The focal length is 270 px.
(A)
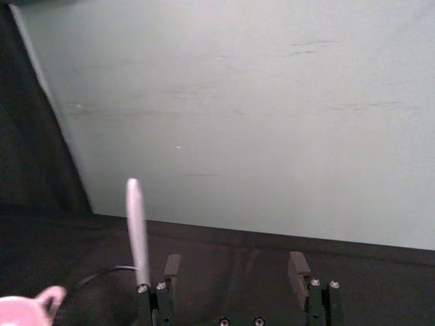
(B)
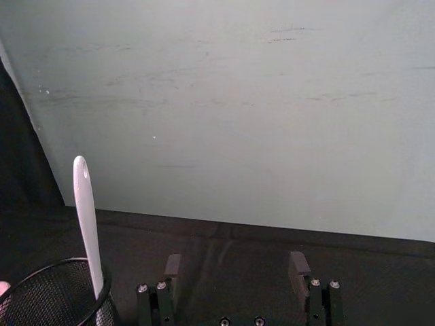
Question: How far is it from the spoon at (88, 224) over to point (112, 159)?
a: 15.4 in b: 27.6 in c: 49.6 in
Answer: b: 27.6 in

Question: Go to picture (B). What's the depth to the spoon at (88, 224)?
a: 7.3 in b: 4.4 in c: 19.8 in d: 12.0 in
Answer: a: 7.3 in

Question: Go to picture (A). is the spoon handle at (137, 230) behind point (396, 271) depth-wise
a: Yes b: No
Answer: b: No

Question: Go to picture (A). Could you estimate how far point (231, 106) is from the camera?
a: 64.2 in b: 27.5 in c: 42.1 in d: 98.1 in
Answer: b: 27.5 in

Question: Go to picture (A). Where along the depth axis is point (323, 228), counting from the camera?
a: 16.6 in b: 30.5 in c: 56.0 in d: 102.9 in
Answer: b: 30.5 in

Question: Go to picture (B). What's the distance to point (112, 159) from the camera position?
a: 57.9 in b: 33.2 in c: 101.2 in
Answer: b: 33.2 in

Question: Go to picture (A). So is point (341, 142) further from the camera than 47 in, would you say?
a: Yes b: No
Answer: b: No

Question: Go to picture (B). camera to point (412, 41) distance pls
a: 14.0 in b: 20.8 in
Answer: b: 20.8 in

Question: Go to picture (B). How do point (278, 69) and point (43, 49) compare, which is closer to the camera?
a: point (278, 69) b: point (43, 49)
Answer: a: point (278, 69)

